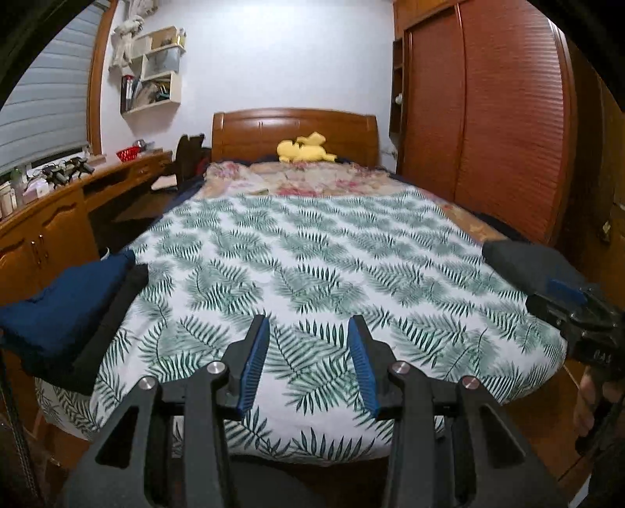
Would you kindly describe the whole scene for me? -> This is a bedroom seen through a wide-angle lens, with a large bed in the middle and black gripper fingers with blue pads in the foreground. A wooden desk and a window with a blind are on the left, and wooden wardrobe doors stand on the right. Dark folded clothes lie near the left edge of the bed, and another gripper is partly visible at the right.
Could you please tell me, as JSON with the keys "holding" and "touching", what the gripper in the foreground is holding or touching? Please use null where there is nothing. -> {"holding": null, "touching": null}
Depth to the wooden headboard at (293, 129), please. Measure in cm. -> ~182.1cm.
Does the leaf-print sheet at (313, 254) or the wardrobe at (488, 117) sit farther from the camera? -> The wardrobe.
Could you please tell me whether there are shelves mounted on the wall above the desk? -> Yes, there are shelves on the wall above the desk.
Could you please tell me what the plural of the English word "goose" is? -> Geese
